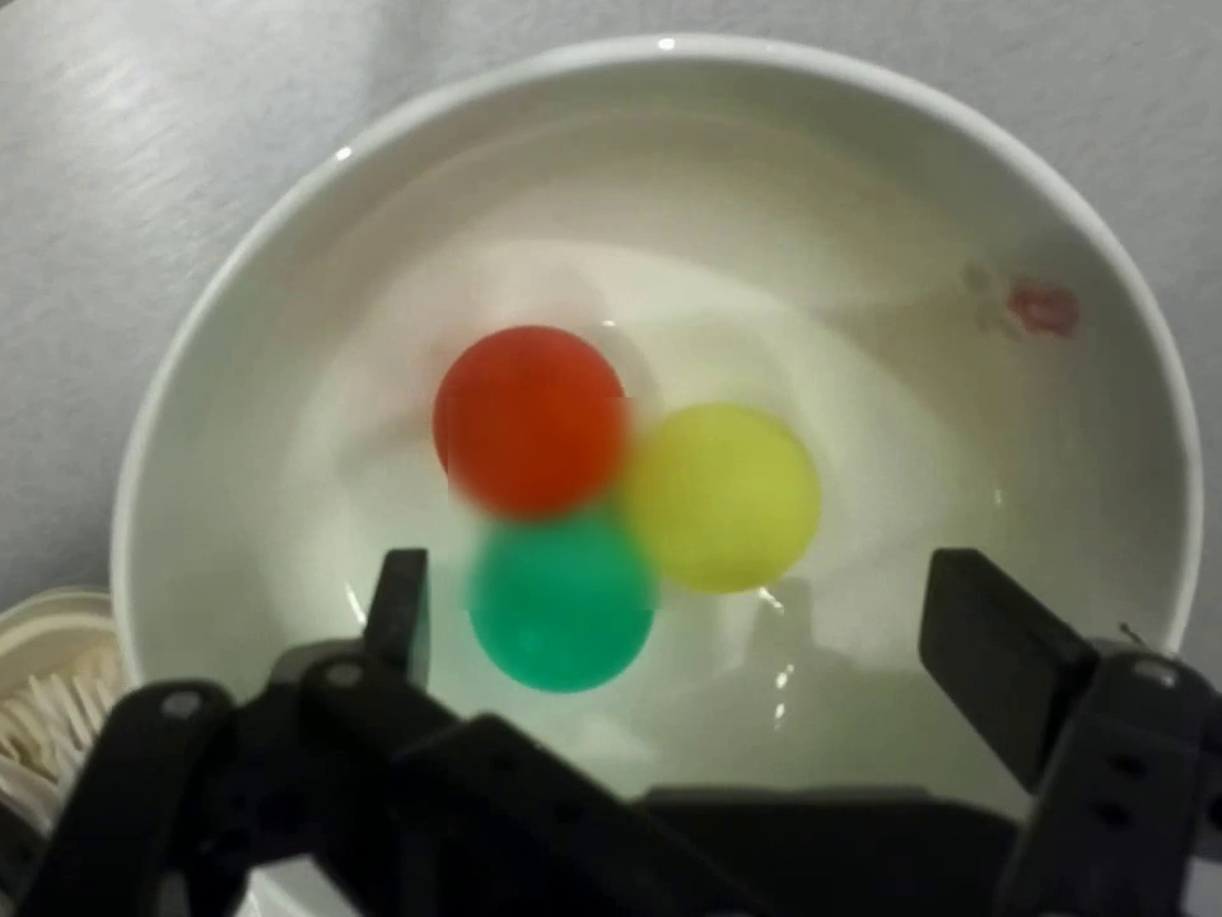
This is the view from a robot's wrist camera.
In image terms, the vertical direction the red ball seen at [531, 424] must move to reach the green ball seen at [565, 596] is down.
Which way the red ball seen at [531, 424] moves to reach the yellow ball seen at [718, 494], left or right in the image: right.
Carrying the white bowl seen at [723, 201] to the red ball seen at [531, 424] means a horizontal move to the left in the frame.
For the green ball seen at [565, 596] to end up where the white bowl seen at [723, 201] is, the camera-frame move is 2.8 cm right, 7.8 cm up and 2.5 cm back.
